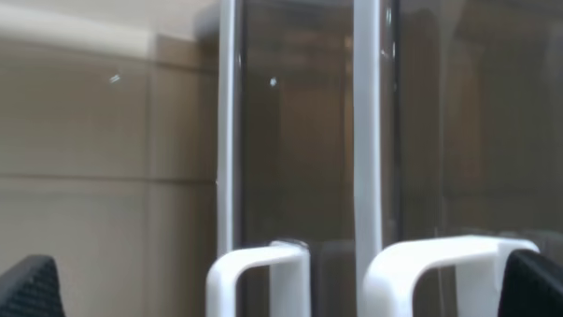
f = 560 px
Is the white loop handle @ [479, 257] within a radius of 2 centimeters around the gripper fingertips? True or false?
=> false
